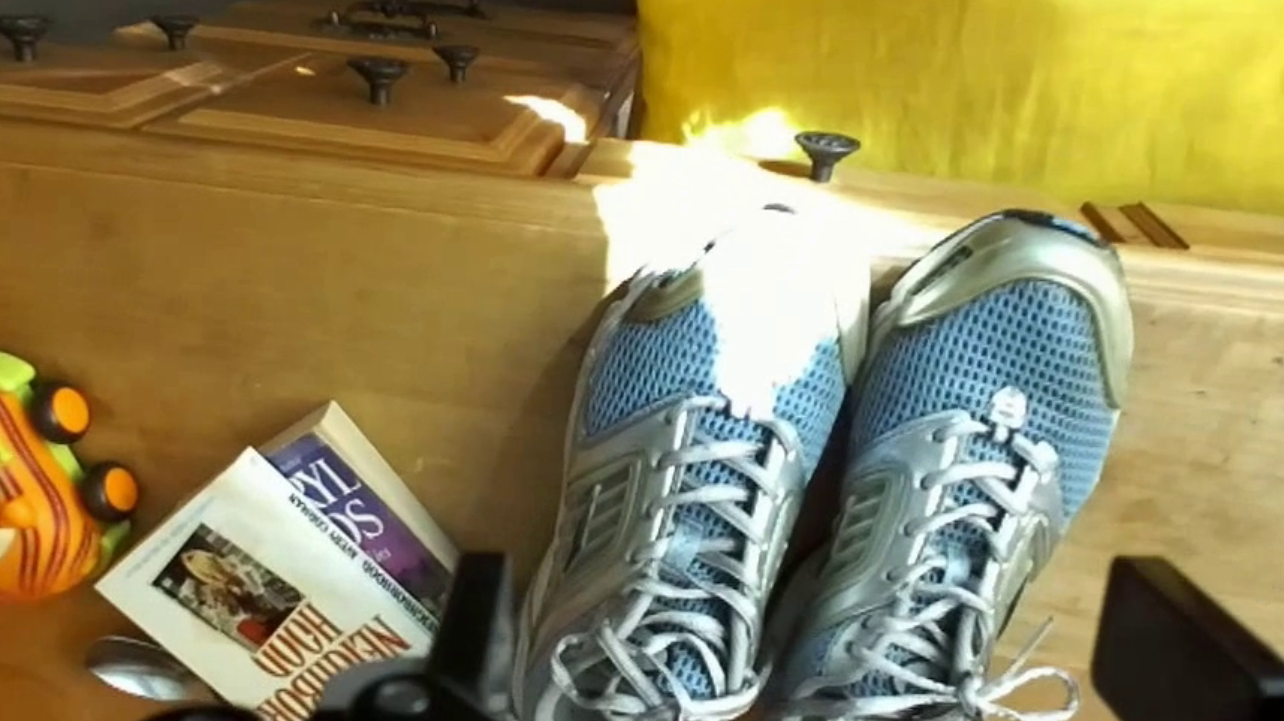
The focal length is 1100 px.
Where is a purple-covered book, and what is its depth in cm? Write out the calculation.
Position in the image: (328, 480)
Edge pixels: (346, 535), (403, 486)
Span in the image = √((403 - 346)² + (535 - 486)²) = 75 px
Real span ≈ 3.3 cm
Depth = focal length · real span / span in the image = 1100 · 3.3 / 75 = 48.4 cm
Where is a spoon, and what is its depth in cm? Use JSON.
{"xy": [129, 663], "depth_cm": 57.0}
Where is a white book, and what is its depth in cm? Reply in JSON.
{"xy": [249, 585], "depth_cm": 49.7}
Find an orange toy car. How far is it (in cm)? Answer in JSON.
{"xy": [17, 528], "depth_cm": 48.3}
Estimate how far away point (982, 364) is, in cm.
39.4
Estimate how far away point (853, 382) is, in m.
0.434
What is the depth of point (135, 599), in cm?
50.8
